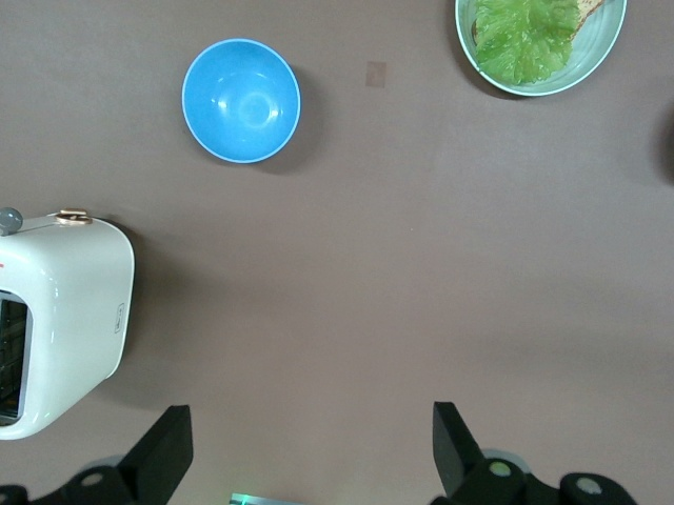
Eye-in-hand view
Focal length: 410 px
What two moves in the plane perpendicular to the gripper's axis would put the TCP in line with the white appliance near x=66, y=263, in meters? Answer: 0.271 m left / 0.033 m up
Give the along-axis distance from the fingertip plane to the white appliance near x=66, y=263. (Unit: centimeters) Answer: 25.5 cm
